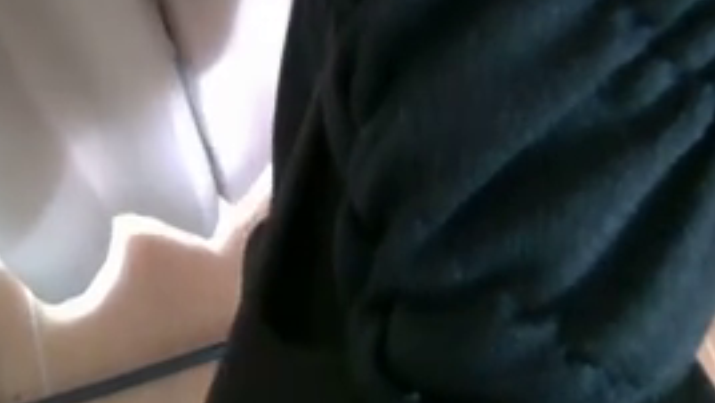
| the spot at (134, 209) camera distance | 1.11 meters. |
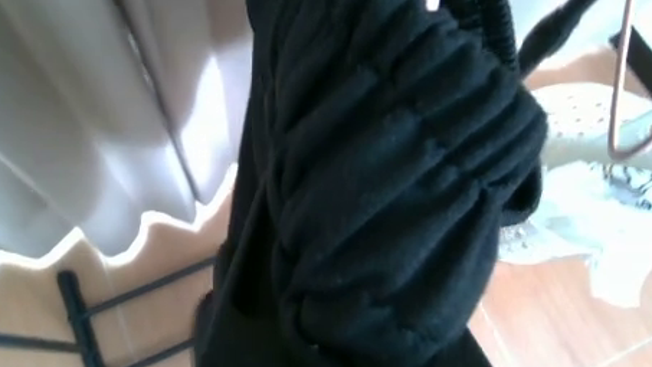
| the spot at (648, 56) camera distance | 1.53 meters. |
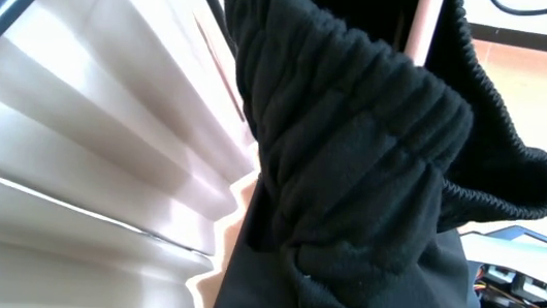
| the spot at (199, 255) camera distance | 1.31 meters. |
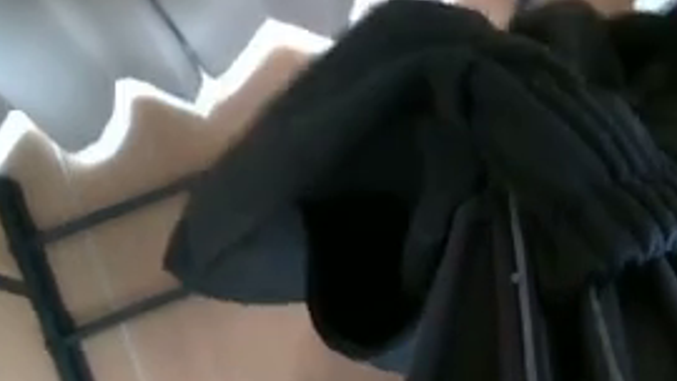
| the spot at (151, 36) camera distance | 1.25 meters. |
